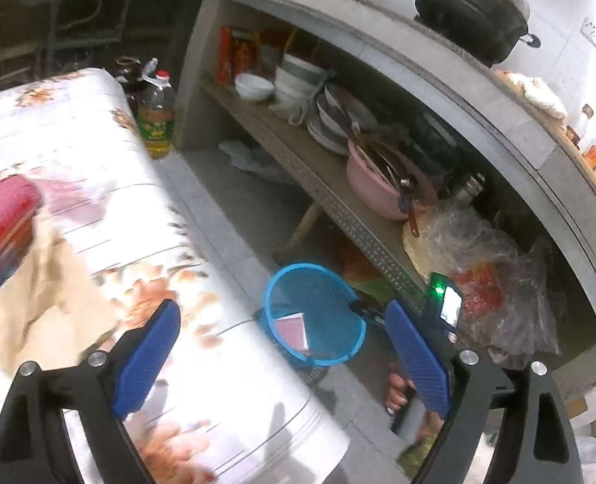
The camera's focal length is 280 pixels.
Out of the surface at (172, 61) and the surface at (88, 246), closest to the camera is the surface at (88, 246).
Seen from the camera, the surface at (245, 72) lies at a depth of 32.3 inches.
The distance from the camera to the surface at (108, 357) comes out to 2.7 inches.
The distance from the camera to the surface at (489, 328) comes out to 18.1 inches.
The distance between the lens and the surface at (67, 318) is 6.5 inches.
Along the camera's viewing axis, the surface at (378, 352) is 33.7 inches out.
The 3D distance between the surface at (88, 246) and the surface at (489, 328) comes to 26.4 inches.
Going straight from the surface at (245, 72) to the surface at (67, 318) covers 36.3 inches.
